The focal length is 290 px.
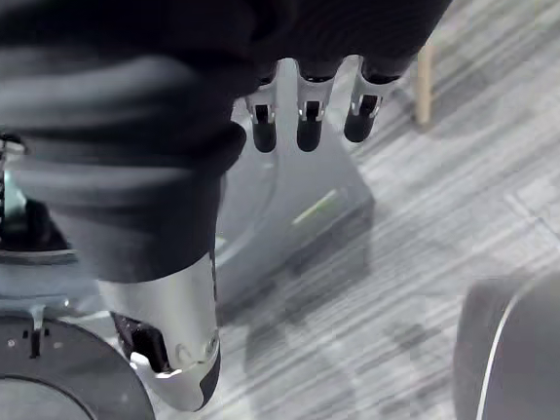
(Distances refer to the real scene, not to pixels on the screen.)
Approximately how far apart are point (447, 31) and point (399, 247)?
1.622 feet

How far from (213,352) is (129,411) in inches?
17.85

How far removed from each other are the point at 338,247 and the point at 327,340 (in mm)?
191

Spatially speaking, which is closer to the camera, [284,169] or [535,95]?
[284,169]

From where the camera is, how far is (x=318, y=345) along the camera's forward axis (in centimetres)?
59.7

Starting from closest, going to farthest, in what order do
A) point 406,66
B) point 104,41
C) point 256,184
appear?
1. point 104,41
2. point 406,66
3. point 256,184

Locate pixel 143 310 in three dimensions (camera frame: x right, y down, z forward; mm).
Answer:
(-29, 22, 63)

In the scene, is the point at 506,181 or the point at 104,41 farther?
the point at 506,181

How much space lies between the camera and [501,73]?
1.909 feet

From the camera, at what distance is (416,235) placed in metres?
0.570

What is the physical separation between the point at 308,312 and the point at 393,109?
48.7cm

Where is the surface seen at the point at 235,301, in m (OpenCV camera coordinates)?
(-0.110, 0.225, 0.719)

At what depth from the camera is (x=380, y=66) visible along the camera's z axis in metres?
0.097

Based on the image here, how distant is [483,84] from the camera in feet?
1.941

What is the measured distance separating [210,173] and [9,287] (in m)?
0.422

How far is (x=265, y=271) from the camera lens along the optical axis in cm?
61.6

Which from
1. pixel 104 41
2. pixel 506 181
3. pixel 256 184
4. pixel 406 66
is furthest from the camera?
pixel 506 181

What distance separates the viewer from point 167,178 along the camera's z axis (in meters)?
0.051

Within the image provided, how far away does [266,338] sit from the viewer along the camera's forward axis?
655 mm

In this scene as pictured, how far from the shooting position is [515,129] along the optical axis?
543 mm

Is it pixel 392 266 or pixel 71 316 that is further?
pixel 392 266

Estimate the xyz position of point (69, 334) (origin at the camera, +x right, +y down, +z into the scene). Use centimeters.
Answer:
(-28.9, 17.1, 39.8)

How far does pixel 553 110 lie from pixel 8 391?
0.909m
